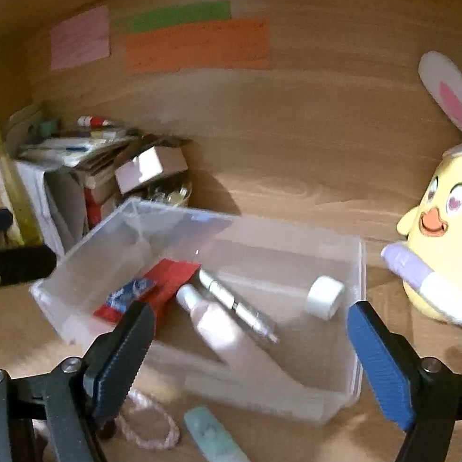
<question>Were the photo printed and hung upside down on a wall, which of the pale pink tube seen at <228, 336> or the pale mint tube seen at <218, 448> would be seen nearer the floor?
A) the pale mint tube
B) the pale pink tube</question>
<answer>B)</answer>
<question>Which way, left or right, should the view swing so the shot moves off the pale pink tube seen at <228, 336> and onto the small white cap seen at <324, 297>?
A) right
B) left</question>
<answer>A)</answer>
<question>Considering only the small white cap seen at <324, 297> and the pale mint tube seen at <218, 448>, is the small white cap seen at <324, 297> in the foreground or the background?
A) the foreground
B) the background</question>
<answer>B)</answer>
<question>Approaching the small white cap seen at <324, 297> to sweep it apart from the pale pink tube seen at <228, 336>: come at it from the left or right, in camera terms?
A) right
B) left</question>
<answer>B)</answer>
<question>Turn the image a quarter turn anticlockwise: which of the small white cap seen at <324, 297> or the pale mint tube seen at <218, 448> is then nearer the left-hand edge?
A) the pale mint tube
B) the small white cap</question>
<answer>B)</answer>
